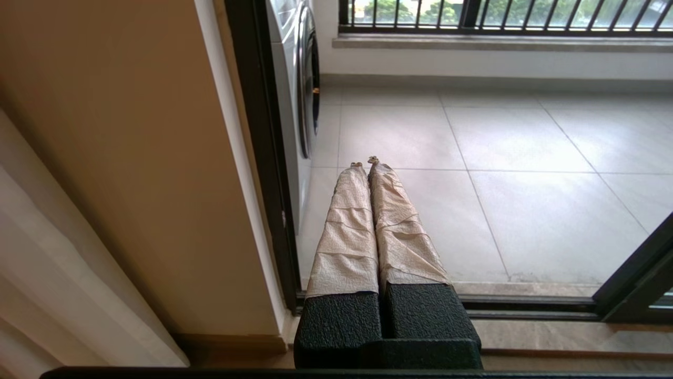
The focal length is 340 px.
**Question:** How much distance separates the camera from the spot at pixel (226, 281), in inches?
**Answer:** Roughly 28.8 inches.

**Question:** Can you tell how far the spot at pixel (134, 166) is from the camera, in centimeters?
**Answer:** Roughly 51.8 centimeters.

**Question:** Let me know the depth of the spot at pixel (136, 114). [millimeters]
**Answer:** Roughly 458 millimeters.

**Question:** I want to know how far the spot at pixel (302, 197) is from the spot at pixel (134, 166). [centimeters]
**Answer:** Roughly 68.8 centimeters.

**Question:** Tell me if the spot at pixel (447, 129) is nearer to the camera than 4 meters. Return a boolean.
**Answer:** True

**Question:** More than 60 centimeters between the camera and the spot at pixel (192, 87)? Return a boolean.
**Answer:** False

